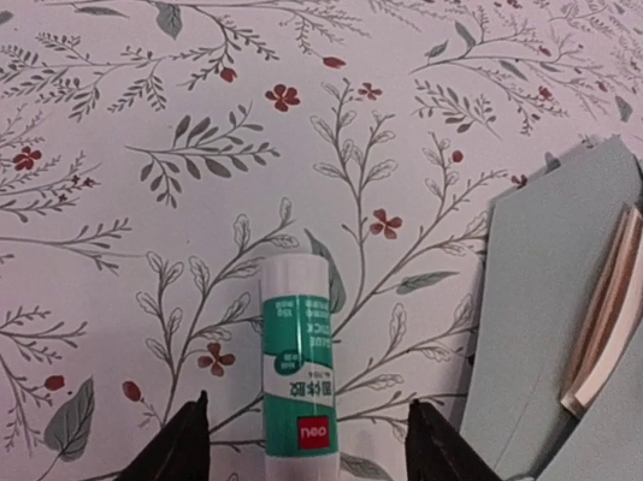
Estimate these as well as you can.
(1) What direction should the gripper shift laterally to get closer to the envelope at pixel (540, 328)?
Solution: right
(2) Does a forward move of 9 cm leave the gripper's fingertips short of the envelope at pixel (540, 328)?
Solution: nope
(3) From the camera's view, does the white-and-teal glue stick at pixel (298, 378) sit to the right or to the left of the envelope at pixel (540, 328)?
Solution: left
